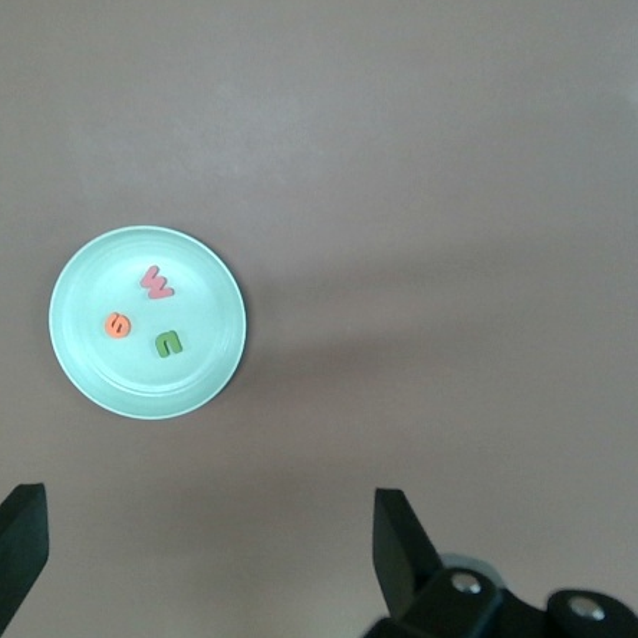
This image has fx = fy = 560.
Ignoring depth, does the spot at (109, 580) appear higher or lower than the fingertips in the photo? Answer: Lower
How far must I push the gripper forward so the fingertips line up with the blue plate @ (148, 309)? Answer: 41.8 cm
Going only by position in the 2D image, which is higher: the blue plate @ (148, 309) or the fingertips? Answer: The blue plate @ (148, 309)
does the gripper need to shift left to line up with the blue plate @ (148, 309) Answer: Yes
